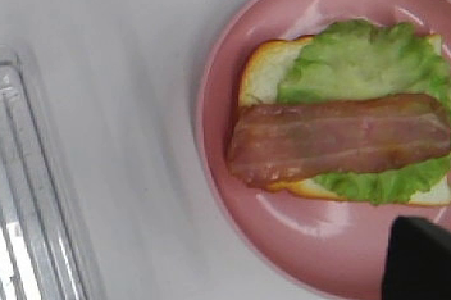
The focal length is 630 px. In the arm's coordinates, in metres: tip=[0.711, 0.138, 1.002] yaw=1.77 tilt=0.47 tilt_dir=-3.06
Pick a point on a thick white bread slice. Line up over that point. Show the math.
Thick white bread slice: at (273, 57)
Where the gripper would land: (113, 192)
Error right in the image ≈ 0.097 m
Error up in the image ≈ 0.086 m
Image right, in the arm's axes = (cos(yaw), sin(yaw)) = (cos(1.77), sin(1.77)) = (-0.198, 0.980)
Image up, in the arm's axes = (-sin(yaw), cos(yaw)) = (-0.980, -0.198)
Move = error right × image right + error up × image up = 0.097 × (-0.198, 0.980) + 0.086 × (-0.980, -0.198) = (-0.103, 0.078) m
Target = tip + move = (0.711, 0.138) + (-0.103, 0.078) = (0.608, 0.216) m
Length of the move = √((-0.103)² + 0.078²) = 0.129 m
Lined up before the move (within 0.02 m)? 0.129 ≥ 0.02, so no
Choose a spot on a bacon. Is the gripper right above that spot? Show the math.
Bacon: at (285, 142)
Where the gripper would land: (113, 192)
Error right in the image ≈ 0.101 m
Error up in the image ≈ 0.032 m
Image right, in the arm's axes = (cos(yaw), sin(yaw)) = (cos(1.77), sin(1.77)) = (-0.198, 0.980)
Image up, in the arm's axes = (-sin(yaw), cos(yaw)) = (-0.980, -0.198)
Move = error right × image right + error up × image up = 0.101 × (-0.198, 0.980) + 0.032 × (-0.980, -0.198) = (-0.051, 0.093) m
Target = tip + move = (0.711, 0.138) + (-0.051, 0.093) = (0.660, 0.231) m
Length of the move = √((-0.051)² + 0.093²) = 0.106 m
Lined up (within 0.02 m)? 0.106 ≥ 0.02, so no
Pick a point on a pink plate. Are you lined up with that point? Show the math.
Pink plate: at (324, 242)
Where the gripper would land: (113, 192)
Error right in the image ≈ 0.134 m
Error up in the image ≈ -0.029 m
Image right, in the arm's axes = (cos(yaw), sin(yaw)) = (cos(1.77), sin(1.77)) = (-0.198, 0.980)
Image up, in the arm's axes = (-sin(yaw), cos(yaw)) = (-0.980, -0.198)
Move = error right × image right + error up × image up = 0.134 × (-0.198, 0.980) + (-0.029) × (-0.980, -0.198) = (0.002, 0.137) m
Target = tip + move = (0.711, 0.138) + (0.002, 0.137) = (0.713, 0.275) m
Length of the move = √(0.002² + 0.137²) = 0.137 m
Lined up (within 0.02 m)? 0.137 ≥ 0.02, so no
